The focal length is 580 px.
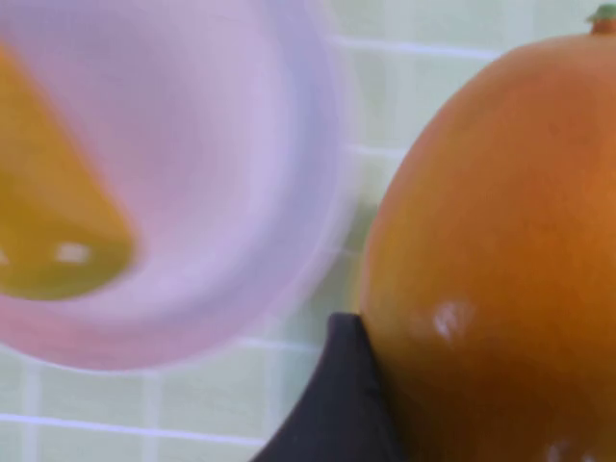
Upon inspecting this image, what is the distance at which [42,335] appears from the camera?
224 mm

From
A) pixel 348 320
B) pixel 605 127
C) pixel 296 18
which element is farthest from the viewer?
pixel 296 18

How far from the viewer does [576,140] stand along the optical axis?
80 millimetres

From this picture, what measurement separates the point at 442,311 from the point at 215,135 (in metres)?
0.165

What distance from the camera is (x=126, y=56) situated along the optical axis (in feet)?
0.759

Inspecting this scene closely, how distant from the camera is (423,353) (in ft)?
0.288

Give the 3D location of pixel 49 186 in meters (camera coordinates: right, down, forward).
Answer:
(-0.087, -0.018, 0.201)

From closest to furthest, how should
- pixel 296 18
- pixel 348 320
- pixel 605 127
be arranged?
pixel 605 127 < pixel 348 320 < pixel 296 18

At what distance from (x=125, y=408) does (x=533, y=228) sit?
0.202 meters

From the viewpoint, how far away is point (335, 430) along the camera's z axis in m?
0.073

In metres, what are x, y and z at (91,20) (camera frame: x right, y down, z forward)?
(-0.083, -0.086, 0.231)

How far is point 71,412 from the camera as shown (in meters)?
0.237

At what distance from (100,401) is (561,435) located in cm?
20.2

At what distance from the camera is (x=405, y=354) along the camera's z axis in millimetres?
91

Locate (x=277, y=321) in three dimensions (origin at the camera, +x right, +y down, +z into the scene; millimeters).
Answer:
(-11, 34, 237)

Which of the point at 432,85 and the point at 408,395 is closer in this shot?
the point at 408,395

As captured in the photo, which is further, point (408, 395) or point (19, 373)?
point (19, 373)

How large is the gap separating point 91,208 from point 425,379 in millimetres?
161

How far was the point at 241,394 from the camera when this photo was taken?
0.779 feet

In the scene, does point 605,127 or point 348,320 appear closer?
point 605,127

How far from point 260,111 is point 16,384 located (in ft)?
0.485

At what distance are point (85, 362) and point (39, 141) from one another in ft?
0.280

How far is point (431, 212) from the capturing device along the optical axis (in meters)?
0.091
